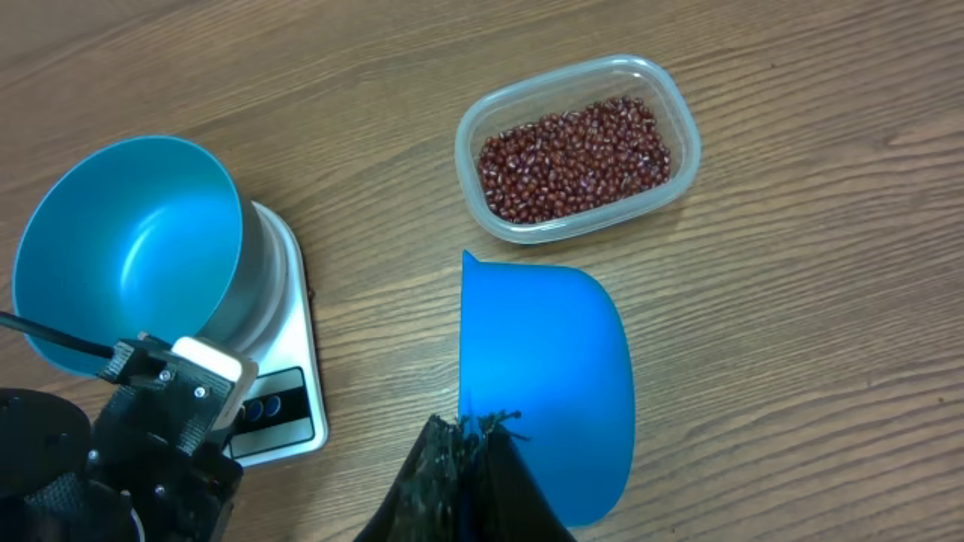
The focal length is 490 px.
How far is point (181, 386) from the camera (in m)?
0.249
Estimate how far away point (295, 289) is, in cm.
38.5
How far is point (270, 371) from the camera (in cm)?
37.0
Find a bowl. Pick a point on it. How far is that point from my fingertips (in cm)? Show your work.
Where the fingertips would meet: at (476, 447), depth ≈ 9.5 cm
Bowl: at (561, 91), depth ≈ 35.9 cm
Ahead = object depth - fingertip depth = 35.9 - 9.5 = 26.4 cm
Right of the fingertips ≈ 6.2 cm
Down from the fingertips ≈ -16.5 cm
Distance = √(ahead² + right² + down²) = √(26.4² + 6.2² + (-16.5)²) = 31.7 cm
